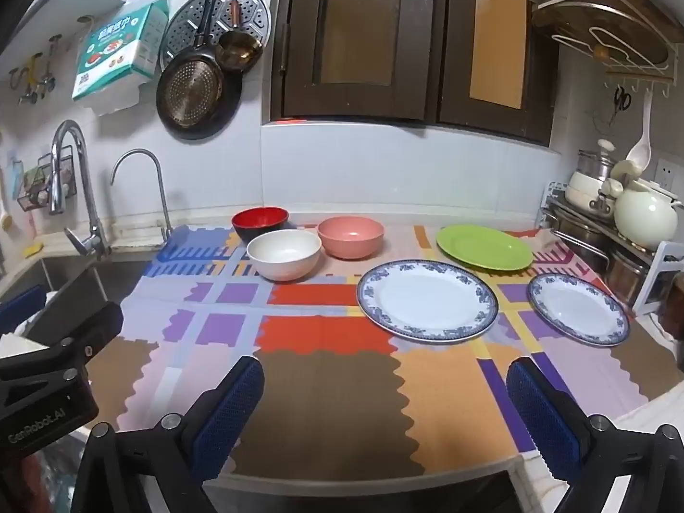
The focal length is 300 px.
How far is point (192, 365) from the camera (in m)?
0.290
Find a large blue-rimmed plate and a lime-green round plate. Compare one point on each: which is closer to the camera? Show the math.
Large blue-rimmed plate: pixel (422, 300), depth ≈ 44.9 cm
Lime-green round plate: pixel (480, 246), depth ≈ 63.7 cm
Depths: 44.9 < 63.7
Answer: large blue-rimmed plate
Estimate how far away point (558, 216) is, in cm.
63.2
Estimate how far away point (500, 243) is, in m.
0.652
